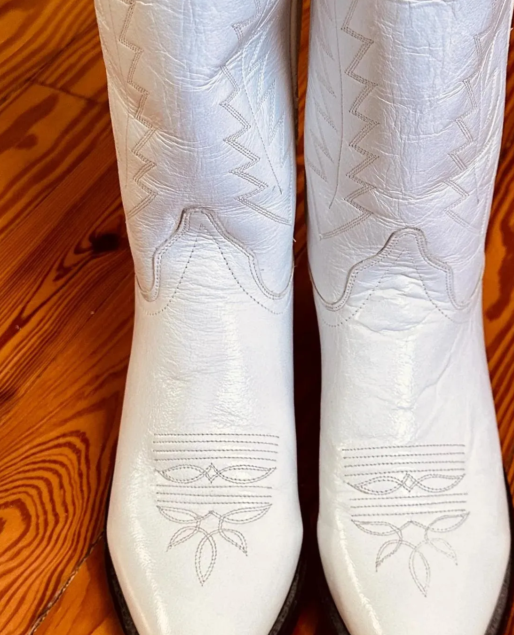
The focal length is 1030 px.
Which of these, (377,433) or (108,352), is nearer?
(377,433)

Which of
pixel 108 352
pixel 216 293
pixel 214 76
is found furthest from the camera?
pixel 108 352

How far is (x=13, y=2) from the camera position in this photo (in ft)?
3.76

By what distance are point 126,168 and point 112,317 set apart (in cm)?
23

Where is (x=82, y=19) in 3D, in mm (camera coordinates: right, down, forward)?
(-190, -326, 1123)

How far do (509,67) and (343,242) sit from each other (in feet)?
1.67

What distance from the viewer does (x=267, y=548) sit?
2.13 ft

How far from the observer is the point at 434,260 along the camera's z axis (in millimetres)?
652

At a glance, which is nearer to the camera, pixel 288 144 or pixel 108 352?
pixel 288 144

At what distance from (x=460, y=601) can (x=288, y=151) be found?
1.00ft

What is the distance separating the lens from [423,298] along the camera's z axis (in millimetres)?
670

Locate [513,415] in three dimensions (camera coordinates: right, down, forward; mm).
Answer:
(197, 75, 781)

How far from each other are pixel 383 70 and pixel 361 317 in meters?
0.19

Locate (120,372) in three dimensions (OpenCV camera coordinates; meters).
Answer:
(-0.11, 0.04, 0.82)

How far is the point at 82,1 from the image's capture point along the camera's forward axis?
1.14m

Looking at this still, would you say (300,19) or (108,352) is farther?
(108,352)

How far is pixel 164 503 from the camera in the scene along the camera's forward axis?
0.67 m

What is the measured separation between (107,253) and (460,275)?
1.18 feet

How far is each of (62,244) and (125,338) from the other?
13 centimetres

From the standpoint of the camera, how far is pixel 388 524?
0.65m

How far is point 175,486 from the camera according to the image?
0.67 meters

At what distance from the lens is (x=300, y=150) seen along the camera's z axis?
0.99 metres

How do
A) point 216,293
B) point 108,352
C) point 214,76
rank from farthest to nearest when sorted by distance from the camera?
point 108,352 → point 216,293 → point 214,76
